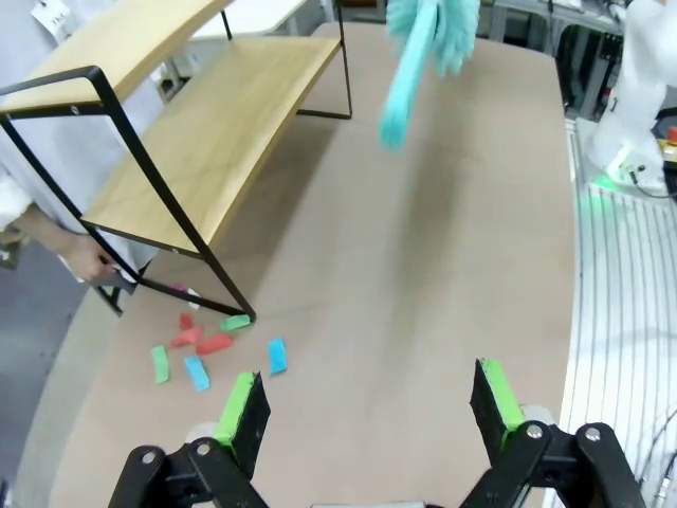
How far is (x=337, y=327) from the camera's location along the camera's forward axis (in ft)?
1.516

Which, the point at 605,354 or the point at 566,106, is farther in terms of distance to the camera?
the point at 566,106

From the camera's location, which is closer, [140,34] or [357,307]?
[140,34]

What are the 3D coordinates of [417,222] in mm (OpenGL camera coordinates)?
(105, 53, -530)

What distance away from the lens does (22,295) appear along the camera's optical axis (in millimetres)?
1637

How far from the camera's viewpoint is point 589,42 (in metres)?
1.510

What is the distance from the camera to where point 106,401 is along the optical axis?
1.412 ft

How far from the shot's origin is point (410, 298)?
0.472 metres

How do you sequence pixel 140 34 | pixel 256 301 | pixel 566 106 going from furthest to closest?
1. pixel 566 106
2. pixel 256 301
3. pixel 140 34

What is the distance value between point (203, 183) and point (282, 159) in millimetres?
256

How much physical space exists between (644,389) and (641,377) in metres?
0.024

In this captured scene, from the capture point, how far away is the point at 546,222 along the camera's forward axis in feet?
1.670

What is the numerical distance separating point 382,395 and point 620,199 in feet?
2.289

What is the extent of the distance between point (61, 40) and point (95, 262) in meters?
0.436

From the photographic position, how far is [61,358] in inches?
55.92

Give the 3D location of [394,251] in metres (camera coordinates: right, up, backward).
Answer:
(0.069, 0.012, -0.510)

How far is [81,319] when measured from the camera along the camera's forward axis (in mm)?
1508

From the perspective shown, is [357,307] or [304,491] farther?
[357,307]

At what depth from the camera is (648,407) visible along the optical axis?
1.531ft

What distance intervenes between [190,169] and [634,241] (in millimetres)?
813

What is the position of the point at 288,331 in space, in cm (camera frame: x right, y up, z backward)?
(-6.6, -8.8, -46.5)

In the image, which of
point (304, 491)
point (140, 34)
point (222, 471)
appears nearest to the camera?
point (222, 471)

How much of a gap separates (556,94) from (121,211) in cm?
81.1
